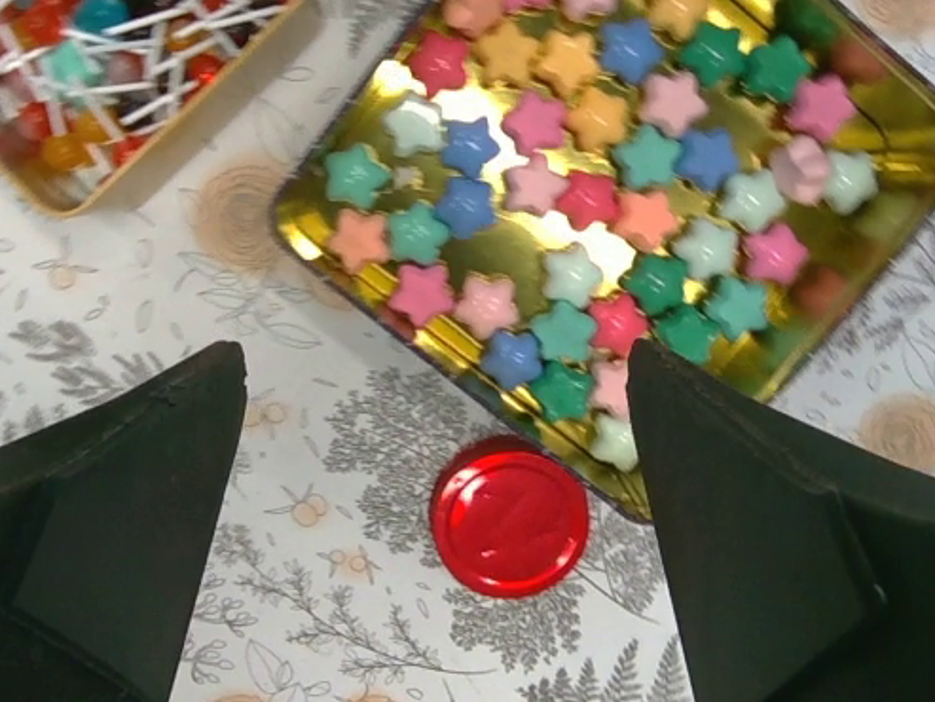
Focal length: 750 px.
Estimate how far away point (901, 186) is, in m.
0.26
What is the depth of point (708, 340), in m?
0.28
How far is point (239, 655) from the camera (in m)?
0.31
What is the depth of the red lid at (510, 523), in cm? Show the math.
Physical span ≈ 6.4 cm
Endpoints: (449, 462), (563, 576)
Span in pixels = sqrt((563 - 449)^2 + (576 - 462)^2) = 161 px
Depth = focal length * physical span / span in pixels = 750 * 6.4 / 161 = 29.8 cm
